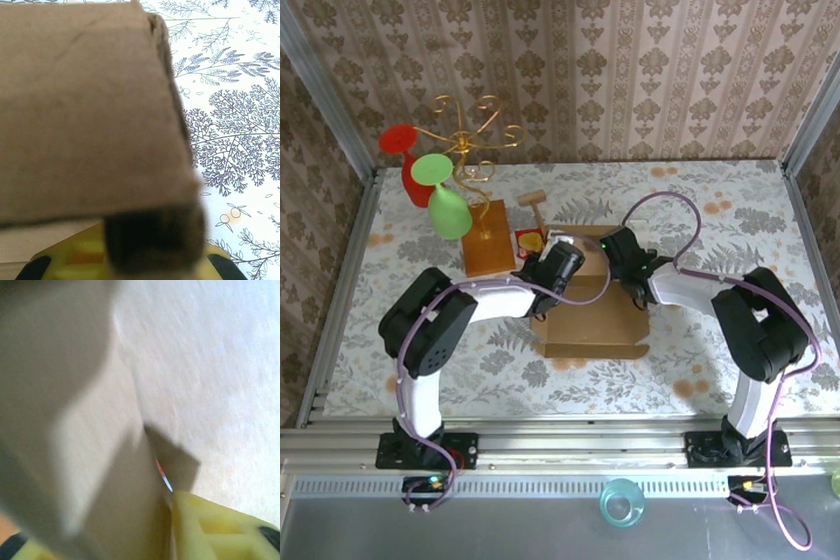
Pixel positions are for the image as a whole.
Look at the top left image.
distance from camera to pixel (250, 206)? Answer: 164 millimeters or so.
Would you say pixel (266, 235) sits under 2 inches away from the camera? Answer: No.
